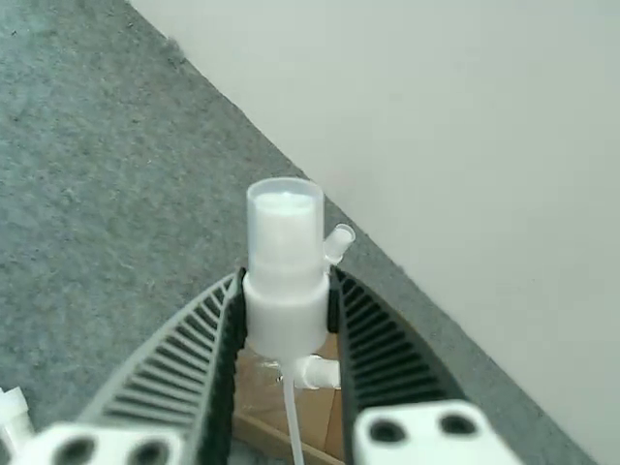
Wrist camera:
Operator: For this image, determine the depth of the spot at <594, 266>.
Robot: 48.6 cm.
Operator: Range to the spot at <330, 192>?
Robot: 56.1 cm.
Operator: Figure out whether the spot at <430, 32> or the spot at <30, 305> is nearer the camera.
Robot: The spot at <30, 305>.
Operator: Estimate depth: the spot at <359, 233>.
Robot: 58.9 cm.
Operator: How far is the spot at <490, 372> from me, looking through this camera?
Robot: 63.1 cm.
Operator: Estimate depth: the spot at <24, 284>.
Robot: 31.4 cm.
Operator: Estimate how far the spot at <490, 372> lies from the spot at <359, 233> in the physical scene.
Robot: 28.0 cm.
